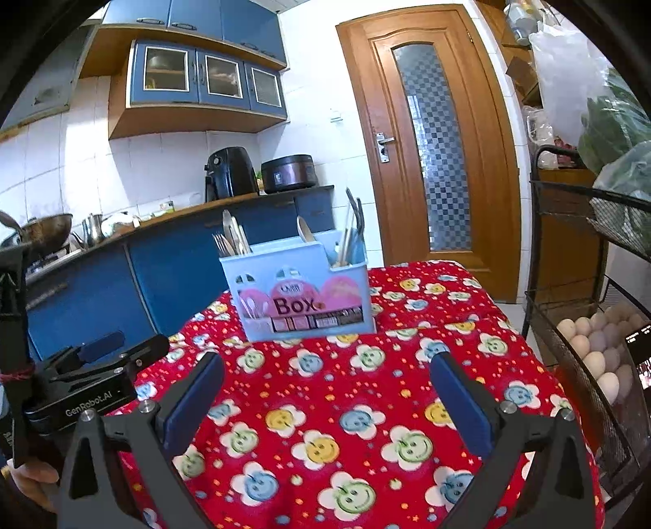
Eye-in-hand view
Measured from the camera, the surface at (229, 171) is 101.7 cm away.
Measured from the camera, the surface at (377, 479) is 13.6 cm away.
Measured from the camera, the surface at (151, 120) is 75.8 cm away.
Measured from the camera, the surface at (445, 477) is 12.1 cm away.
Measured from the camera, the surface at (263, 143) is 158.6 cm away.
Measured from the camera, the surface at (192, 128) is 107.4 cm away.
